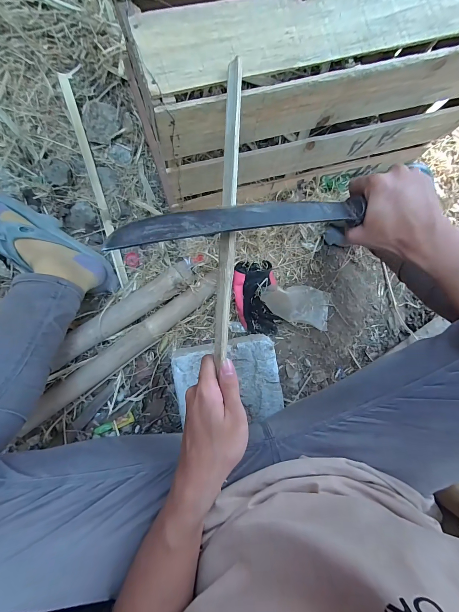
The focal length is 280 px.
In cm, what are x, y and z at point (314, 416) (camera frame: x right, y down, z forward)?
(11.6, 15.2, 38.4)

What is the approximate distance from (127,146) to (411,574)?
0.795m

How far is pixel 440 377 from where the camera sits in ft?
1.118

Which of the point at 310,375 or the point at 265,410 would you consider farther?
the point at 310,375

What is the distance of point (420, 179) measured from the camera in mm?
312

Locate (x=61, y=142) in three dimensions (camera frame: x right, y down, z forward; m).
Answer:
(-0.379, -0.370, 0.633)

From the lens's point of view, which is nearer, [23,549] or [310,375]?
[23,549]

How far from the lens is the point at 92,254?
1.978 feet

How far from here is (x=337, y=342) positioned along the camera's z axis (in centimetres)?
65.6

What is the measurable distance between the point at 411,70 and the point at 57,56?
0.743 m

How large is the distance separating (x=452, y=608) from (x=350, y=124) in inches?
34.67

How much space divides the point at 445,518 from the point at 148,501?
0.568 meters

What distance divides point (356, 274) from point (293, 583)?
60.4 cm

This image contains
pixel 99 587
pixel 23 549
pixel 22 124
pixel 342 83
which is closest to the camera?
pixel 23 549

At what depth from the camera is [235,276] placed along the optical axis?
597 mm

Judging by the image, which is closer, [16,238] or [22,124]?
[16,238]

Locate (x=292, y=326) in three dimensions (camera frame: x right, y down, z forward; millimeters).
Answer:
(145, 48, 646)

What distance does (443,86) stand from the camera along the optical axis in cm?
42.4

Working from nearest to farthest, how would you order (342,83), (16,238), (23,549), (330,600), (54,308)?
1. (330,600)
2. (23,549)
3. (342,83)
4. (54,308)
5. (16,238)

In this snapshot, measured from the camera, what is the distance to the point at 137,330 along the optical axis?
1.883 feet

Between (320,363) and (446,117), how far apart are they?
524 millimetres

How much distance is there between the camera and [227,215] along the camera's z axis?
0.295 meters

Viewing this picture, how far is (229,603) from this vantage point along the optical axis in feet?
0.815
